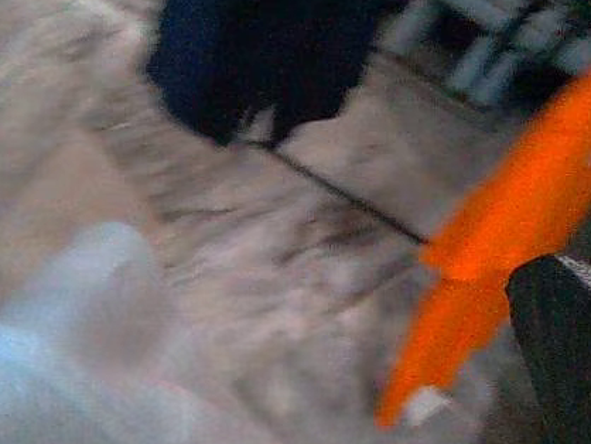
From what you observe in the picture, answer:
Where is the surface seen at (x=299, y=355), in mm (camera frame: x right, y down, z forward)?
(5, 229, 965)

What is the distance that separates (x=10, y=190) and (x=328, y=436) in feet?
2.219

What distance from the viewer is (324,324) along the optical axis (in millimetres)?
1025

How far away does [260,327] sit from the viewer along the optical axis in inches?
38.35

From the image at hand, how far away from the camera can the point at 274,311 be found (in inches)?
39.61

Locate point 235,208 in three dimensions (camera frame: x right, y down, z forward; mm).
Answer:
(-120, -25, 1137)

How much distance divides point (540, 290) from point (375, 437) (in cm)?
89.3

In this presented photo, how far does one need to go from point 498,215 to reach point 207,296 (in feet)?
1.808

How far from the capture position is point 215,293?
987 millimetres

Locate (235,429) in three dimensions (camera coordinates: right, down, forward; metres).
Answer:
(-0.010, 0.036, 0.097)

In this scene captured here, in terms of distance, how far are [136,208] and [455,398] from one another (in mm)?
674

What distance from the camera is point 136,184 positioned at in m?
1.086

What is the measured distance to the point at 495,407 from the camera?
1.032 m

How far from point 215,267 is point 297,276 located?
158 mm

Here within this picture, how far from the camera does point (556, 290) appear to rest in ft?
0.285

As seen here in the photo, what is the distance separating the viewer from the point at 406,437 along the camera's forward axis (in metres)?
0.931

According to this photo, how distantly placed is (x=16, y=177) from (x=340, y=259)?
2.019 feet

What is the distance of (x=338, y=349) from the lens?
0.998 metres
